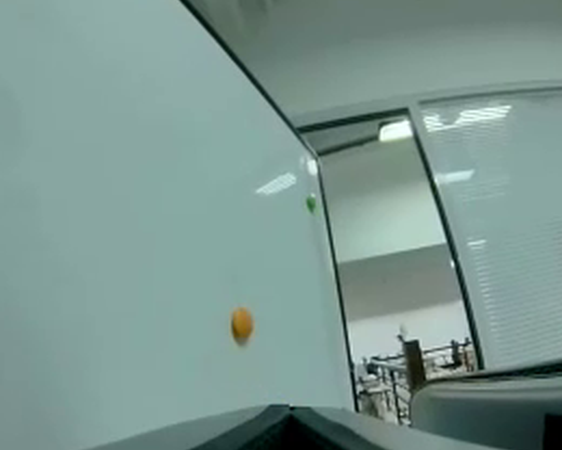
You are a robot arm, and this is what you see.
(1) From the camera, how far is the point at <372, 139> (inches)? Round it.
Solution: It's about 116 inches away.
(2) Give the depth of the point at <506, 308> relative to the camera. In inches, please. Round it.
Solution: I'd estimate 44 inches.
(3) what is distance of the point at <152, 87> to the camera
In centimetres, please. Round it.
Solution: About 28 centimetres from the camera.
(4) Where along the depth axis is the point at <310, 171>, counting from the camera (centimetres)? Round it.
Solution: Around 69 centimetres.
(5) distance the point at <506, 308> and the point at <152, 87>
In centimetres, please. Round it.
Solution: About 140 centimetres, straight-line.
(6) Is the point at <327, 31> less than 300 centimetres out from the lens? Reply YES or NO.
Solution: YES
